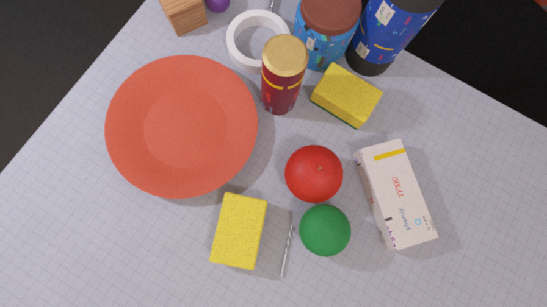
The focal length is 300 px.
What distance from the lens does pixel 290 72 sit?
33.2cm

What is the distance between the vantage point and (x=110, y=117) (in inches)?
16.68

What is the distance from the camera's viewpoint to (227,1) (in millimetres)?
470

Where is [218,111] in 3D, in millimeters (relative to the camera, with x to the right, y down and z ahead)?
(-83, -63, 453)

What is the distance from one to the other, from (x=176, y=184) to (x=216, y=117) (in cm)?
11.4

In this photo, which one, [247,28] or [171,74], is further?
[247,28]

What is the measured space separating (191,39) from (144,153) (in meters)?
0.196

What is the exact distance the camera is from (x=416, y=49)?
94.7cm

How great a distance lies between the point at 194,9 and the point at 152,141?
0.669 feet

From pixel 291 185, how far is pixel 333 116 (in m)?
0.143

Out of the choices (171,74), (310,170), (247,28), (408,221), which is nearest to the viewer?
(310,170)

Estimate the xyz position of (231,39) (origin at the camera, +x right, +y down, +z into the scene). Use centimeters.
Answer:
(-6.3, -17.2, 45.8)

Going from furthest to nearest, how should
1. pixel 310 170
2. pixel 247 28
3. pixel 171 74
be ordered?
1. pixel 247 28
2. pixel 171 74
3. pixel 310 170

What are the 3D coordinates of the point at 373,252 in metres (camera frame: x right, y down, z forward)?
(0.139, 0.138, 0.423)

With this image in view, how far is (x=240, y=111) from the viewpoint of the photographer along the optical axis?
444 millimetres

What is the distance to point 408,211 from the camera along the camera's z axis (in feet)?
1.325

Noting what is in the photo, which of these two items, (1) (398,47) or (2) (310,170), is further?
(1) (398,47)

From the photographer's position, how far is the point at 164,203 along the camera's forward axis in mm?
424

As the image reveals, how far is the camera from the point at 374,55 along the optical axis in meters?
0.426

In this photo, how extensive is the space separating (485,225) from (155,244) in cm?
46.8

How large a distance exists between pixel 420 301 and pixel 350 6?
0.403 meters

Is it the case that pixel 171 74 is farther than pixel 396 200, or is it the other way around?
pixel 171 74

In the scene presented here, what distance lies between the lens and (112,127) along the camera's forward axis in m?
0.422
